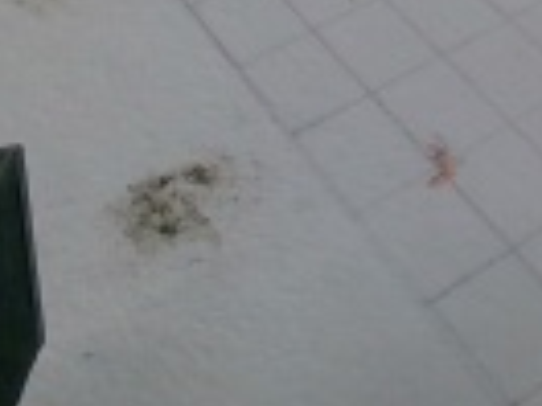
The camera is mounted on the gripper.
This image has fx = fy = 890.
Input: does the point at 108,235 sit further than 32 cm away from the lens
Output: no
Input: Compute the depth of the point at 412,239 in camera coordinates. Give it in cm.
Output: 17.2 cm
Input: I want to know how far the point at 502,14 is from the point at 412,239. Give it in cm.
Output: 6.6 cm
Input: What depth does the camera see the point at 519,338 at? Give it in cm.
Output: 15.9 cm
